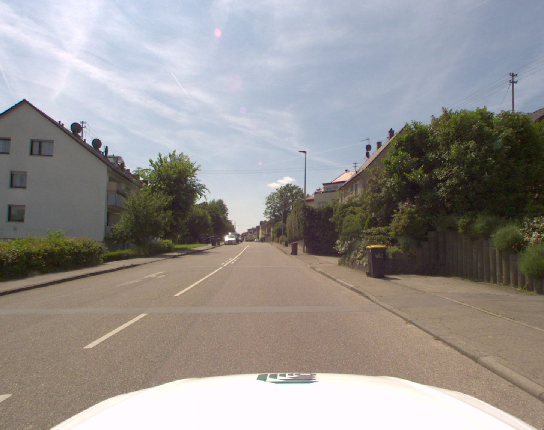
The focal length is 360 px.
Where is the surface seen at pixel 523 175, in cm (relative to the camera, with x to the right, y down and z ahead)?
(862, -131, 1230)

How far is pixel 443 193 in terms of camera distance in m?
12.6

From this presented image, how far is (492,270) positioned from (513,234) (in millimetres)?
1369

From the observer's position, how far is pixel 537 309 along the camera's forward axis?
6.66 meters

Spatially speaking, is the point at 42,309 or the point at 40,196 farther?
the point at 40,196

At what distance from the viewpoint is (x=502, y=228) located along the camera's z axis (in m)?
10.2

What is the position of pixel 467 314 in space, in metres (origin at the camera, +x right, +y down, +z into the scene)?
(3.49, 1.76, 6.31)

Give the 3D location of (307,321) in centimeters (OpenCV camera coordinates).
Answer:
(67, 194, 658)

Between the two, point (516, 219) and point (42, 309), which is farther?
point (516, 219)

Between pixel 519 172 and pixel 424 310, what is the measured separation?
7739 millimetres

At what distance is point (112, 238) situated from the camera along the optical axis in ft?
88.9

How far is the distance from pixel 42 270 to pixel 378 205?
1369 cm

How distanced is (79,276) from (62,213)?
61.3 ft

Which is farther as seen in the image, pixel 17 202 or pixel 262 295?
pixel 17 202

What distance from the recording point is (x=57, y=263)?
14628 millimetres

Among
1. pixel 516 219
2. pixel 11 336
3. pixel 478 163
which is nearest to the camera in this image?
pixel 11 336

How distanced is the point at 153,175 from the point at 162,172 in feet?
4.42

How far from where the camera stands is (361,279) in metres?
11.7

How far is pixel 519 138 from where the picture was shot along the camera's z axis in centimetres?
1267

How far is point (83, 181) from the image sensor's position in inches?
1177

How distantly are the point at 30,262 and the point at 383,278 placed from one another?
40.2 feet

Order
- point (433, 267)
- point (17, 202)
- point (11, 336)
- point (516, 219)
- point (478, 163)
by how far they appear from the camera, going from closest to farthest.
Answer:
1. point (11, 336)
2. point (516, 219)
3. point (478, 163)
4. point (433, 267)
5. point (17, 202)

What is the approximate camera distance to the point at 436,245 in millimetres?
13432
